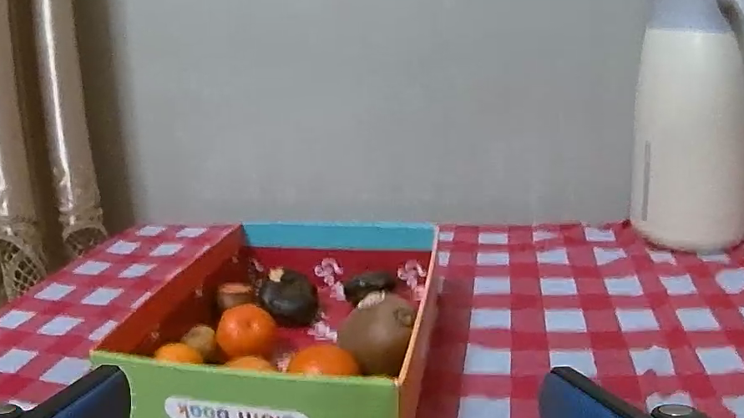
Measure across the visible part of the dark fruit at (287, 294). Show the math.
Physical size ≈ 4.9 cm
Edges: (267, 274), (313, 319)
Size in pixels = √((313 - 267)² + (319 - 274)²) = 64 px
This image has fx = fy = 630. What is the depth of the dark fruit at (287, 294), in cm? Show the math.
Depth = focal length · physical size / size in pixels = 630 · 4.9 / 64 = 48.2 cm
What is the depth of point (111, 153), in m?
0.808
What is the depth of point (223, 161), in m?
0.771
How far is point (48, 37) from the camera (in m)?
0.683
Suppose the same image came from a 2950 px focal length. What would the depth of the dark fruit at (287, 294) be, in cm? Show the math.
Depth = focal length · physical size / size in pixels = 2950 · 4.9 / 64 = 225.9 cm
